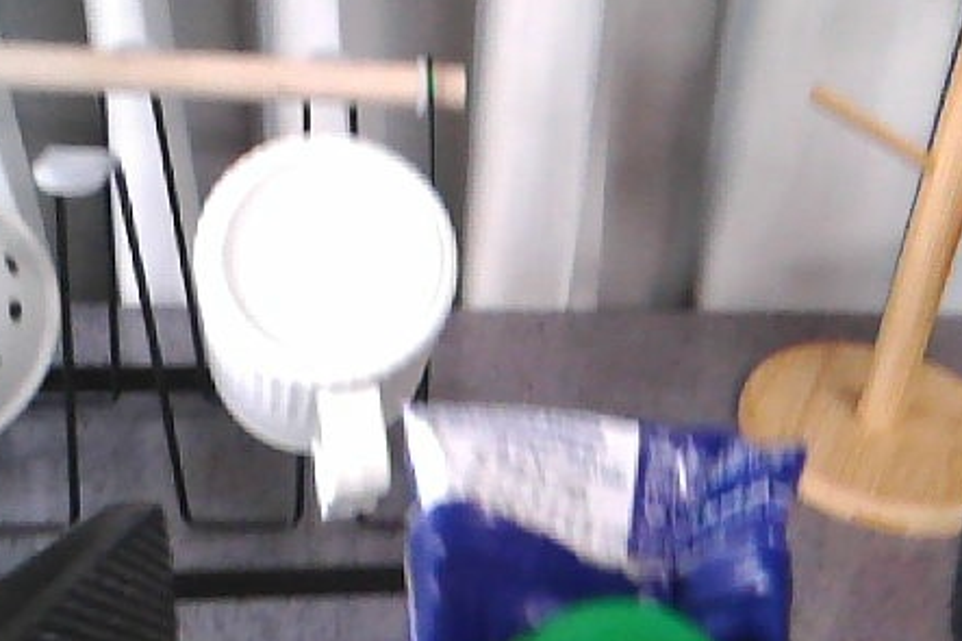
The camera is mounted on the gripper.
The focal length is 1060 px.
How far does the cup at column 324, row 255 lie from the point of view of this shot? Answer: The cup at column 324, row 255 sits about 31.2 cm away.
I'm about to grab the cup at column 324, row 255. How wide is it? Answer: 6.8 cm wide.
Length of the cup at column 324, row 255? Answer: Estimated 10.3 cm.
